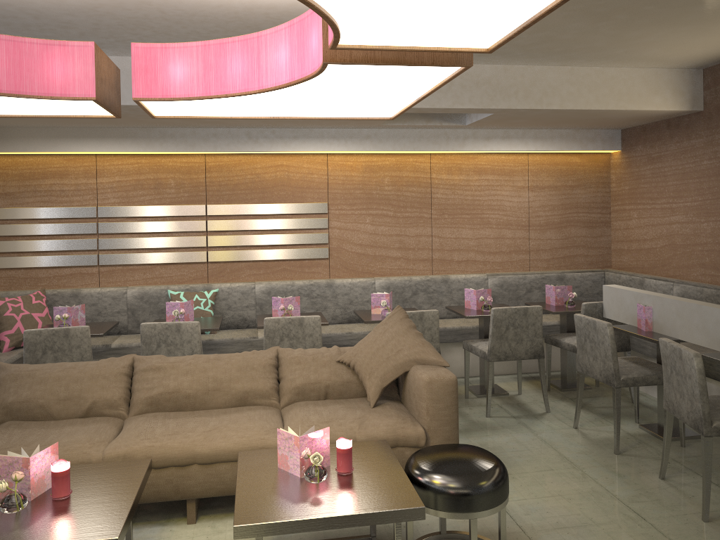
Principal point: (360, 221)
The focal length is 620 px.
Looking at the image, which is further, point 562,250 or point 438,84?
point 562,250

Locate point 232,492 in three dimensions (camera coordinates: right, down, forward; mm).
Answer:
(-596, 1268, 2903)

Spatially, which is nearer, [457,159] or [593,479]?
[593,479]

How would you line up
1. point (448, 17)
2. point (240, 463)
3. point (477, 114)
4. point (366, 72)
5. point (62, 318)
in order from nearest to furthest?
point (448, 17), point (366, 72), point (240, 463), point (62, 318), point (477, 114)

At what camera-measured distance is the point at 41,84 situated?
2352 millimetres

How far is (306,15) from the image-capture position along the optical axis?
2.09m

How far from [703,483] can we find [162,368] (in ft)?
8.92

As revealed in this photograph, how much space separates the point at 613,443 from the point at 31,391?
131 inches

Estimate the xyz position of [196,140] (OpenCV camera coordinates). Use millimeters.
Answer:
(-1379, -682, 5244)

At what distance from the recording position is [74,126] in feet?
16.5

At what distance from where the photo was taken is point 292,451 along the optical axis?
8.05 feet

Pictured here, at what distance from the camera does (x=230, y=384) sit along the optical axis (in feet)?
11.0

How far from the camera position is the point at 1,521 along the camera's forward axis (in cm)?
212

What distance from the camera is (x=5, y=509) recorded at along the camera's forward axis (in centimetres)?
215

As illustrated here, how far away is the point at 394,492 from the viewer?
2277 millimetres

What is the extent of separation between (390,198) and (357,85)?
3.48 meters

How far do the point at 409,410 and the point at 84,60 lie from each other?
2.28m

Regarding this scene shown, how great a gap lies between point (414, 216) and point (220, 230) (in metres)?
1.76

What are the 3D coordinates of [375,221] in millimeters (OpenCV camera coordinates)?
(139, 7, 5701)

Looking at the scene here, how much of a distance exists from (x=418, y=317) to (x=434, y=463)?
5.89 ft

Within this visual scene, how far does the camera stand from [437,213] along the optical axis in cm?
580

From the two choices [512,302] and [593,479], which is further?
[512,302]

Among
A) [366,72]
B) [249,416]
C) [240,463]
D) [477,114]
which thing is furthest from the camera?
[477,114]
